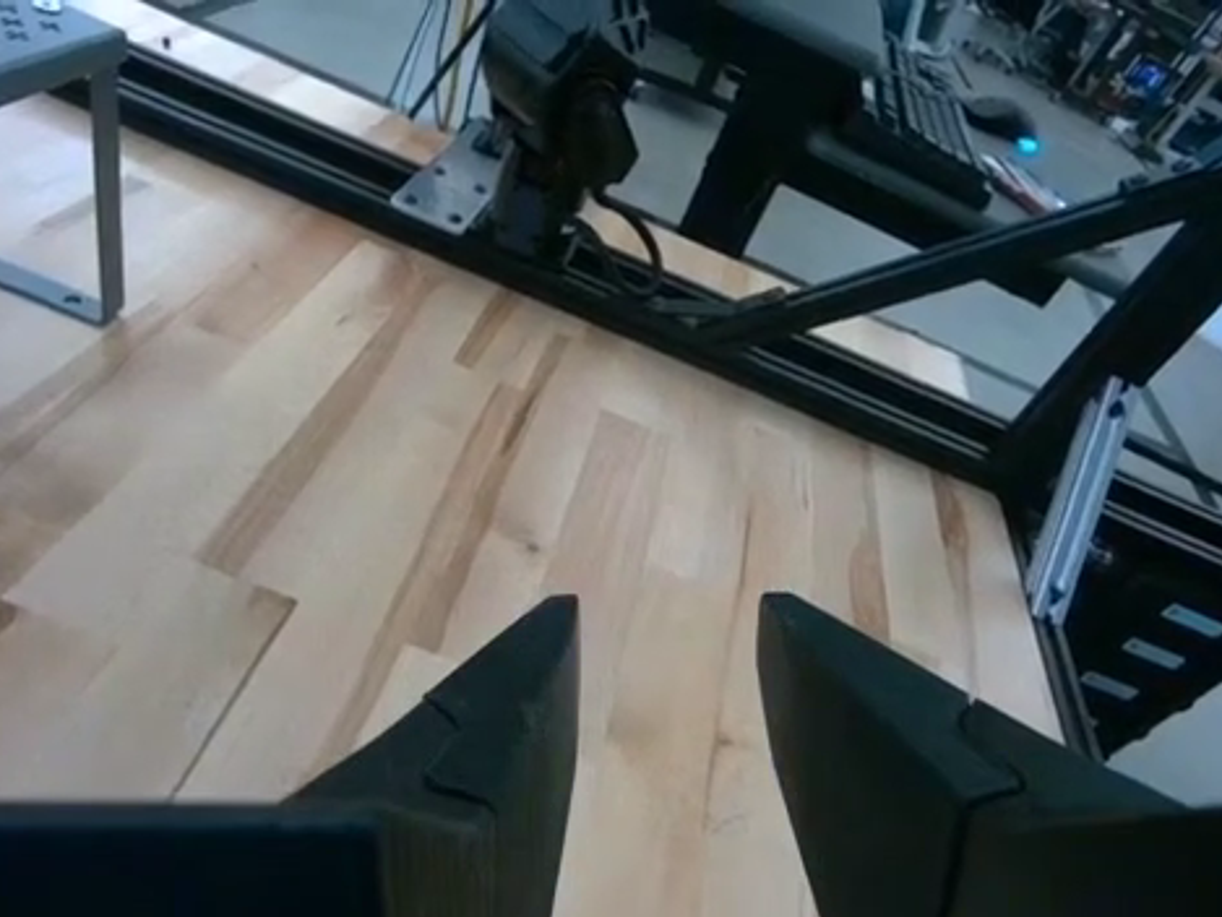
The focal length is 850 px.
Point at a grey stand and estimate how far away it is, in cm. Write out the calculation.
Pixel: (1103, 428)
Edges: (1037, 621), (1117, 382)
Size in pixels = √((1117 − 1037)² + (621 − 382)²) = 252 px
Real size ≈ 15.3 cm
Depth = focal length × real size / size in pixels = 850 × 15.3 / 252 = 51.6 cm
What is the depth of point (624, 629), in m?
0.373
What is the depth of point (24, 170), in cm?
45.5
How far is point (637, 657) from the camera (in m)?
0.363
